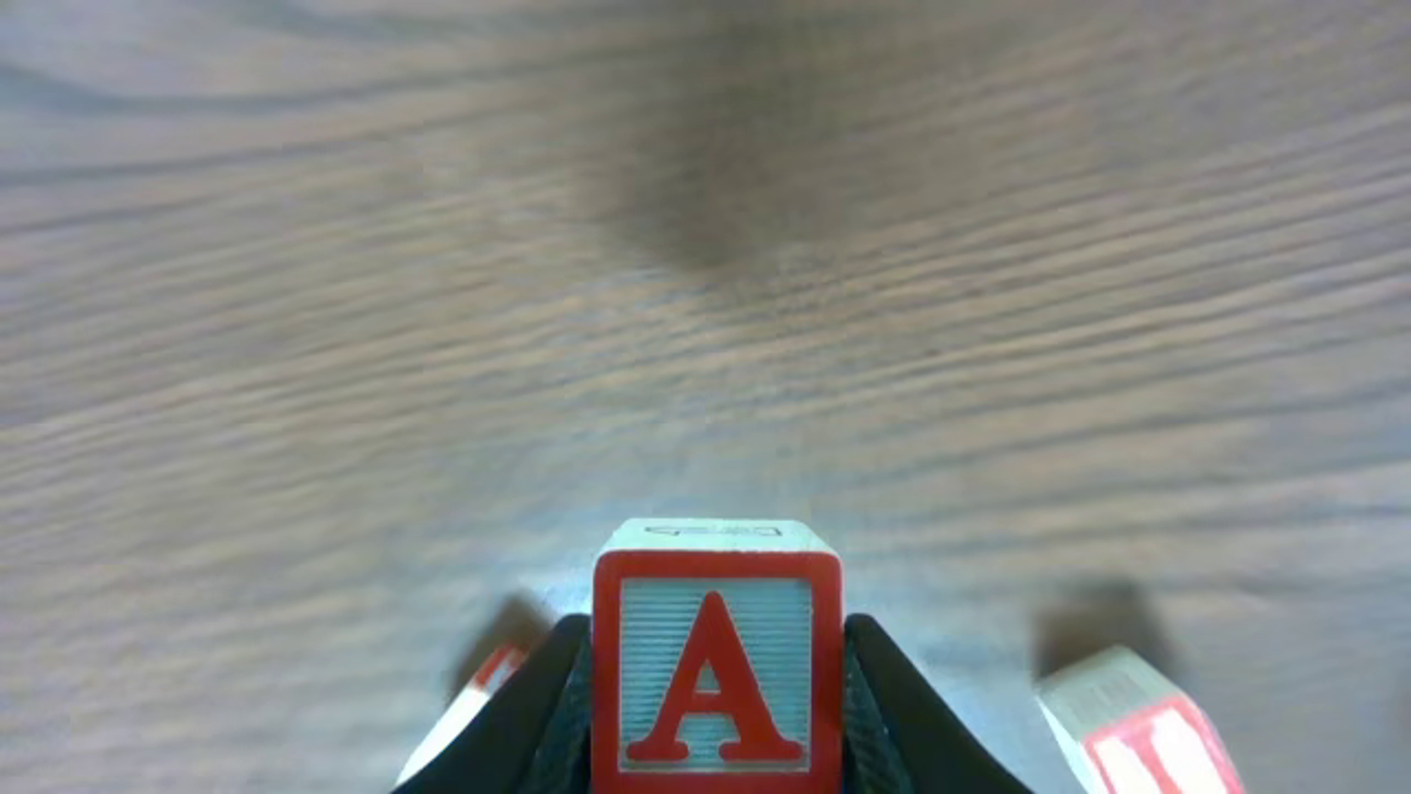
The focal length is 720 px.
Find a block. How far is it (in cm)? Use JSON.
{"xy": [717, 592], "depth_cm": 8.4}
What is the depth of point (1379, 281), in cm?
19.5
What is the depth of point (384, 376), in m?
0.210
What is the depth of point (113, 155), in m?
0.210
